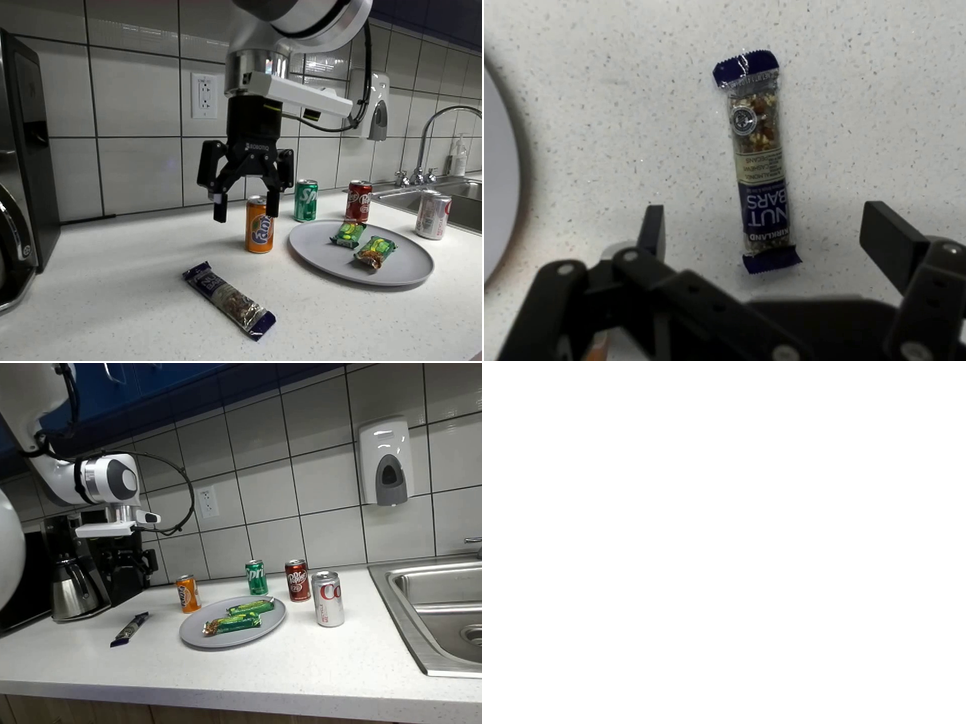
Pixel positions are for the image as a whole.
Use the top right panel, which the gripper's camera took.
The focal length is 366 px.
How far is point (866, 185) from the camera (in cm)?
29.5
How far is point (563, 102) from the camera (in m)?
0.250
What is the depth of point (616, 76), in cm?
25.0
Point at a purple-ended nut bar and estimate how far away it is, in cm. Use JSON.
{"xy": [761, 165], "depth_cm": 26.0}
